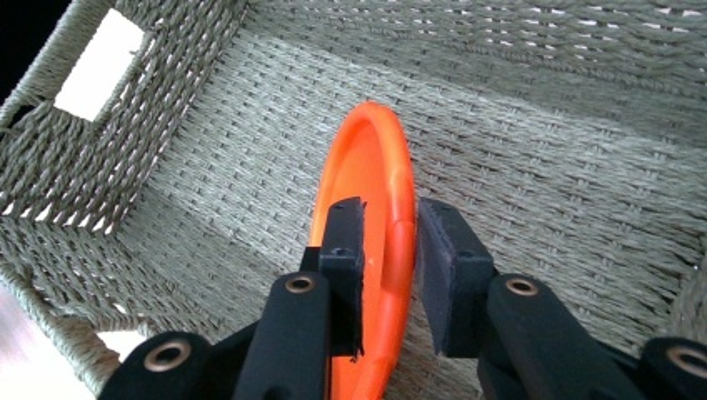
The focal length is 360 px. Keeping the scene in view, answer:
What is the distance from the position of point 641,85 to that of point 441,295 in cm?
20.9

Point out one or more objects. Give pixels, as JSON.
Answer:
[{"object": "orange plate", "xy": [379, 242]}]

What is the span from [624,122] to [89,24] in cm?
34.4

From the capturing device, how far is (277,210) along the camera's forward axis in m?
0.269

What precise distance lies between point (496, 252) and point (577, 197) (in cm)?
5.4

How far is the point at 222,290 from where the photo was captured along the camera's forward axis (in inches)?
10.55

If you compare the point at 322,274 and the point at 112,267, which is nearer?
the point at 322,274

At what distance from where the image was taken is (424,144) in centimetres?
24.1

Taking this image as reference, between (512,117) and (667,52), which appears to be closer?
(667,52)

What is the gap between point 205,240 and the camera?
0.937ft

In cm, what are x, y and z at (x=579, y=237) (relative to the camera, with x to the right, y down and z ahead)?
(12.3, 2.0, 19.5)

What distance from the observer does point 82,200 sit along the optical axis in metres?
0.285

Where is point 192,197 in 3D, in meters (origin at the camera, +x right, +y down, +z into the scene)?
(-0.134, -0.002, 0.302)

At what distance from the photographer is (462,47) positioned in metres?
0.248

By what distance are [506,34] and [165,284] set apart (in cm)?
29.5

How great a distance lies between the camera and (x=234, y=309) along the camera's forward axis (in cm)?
26.0

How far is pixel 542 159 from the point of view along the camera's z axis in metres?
0.212

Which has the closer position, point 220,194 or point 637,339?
point 637,339
